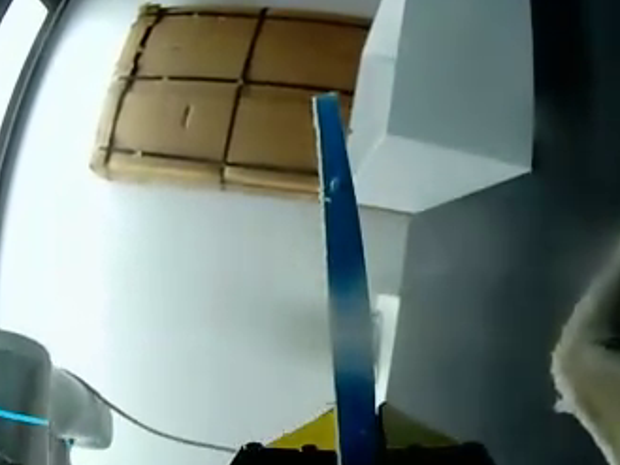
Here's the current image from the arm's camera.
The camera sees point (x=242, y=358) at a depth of 5.0 ft.
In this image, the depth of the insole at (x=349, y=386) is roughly 0.3 ft.
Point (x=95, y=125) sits 5.3 ft from the camera.
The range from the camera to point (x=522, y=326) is 1.0 ft.
